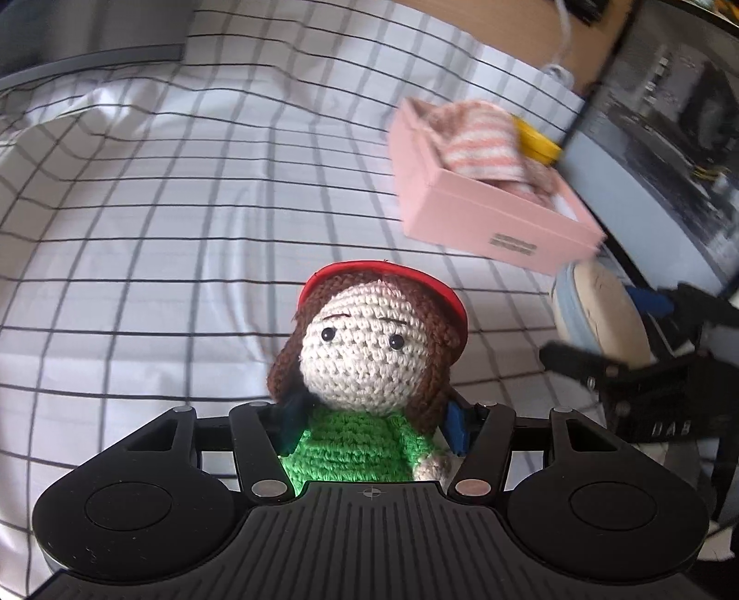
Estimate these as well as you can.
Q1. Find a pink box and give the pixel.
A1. (485, 203)

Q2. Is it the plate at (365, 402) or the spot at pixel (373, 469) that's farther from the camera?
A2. I'd need a view that shows the plate, and this one doesn't.

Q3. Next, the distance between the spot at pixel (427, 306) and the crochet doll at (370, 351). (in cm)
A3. Just about 3.0 cm.

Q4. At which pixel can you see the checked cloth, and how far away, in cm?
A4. (162, 231), 20.3 cm

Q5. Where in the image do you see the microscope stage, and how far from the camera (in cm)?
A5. I can't spot any microscope stage.

